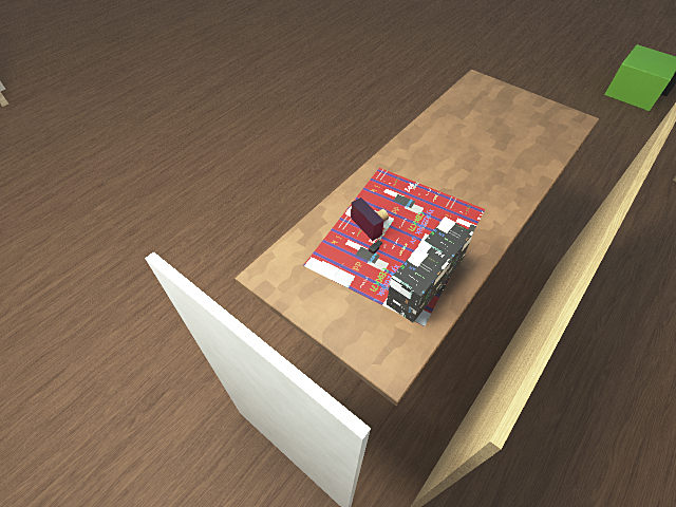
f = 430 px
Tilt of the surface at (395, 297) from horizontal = 90°
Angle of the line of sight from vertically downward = 36°
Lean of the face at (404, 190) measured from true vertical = 90°
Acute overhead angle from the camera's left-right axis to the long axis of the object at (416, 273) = 51°
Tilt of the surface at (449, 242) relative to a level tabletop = 0°
